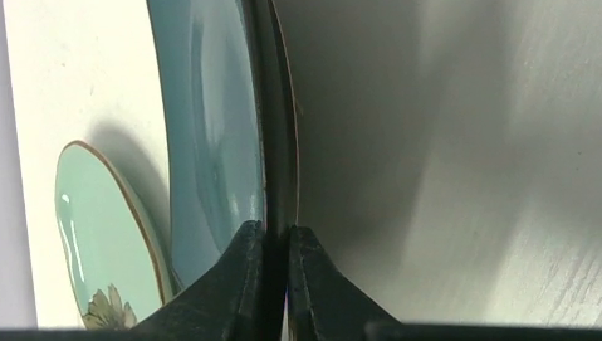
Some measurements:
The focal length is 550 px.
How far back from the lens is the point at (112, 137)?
37.9 cm
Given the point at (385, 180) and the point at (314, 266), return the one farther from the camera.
the point at (385, 180)
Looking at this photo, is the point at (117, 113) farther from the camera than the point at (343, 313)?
yep
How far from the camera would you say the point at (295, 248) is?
12.0 cm
